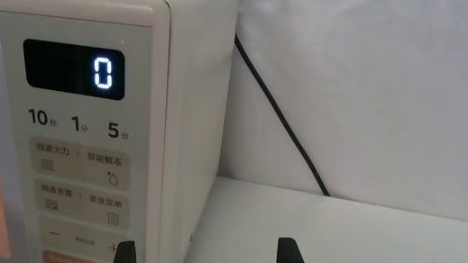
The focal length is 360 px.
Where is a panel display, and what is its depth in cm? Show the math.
Pixel: (68, 68)
Edges: (70, 92), (77, 45)
Apparent size = √((77 - 70)² + (92 - 45)²) = 48 px
Physical size ≈ 2.4 cm
Distance = focal length · physical size / apparent size = 360 · 2.4 / 48 = 18.0 cm
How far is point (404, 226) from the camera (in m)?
0.44
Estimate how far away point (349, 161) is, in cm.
46.5
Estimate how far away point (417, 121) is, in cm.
42.0
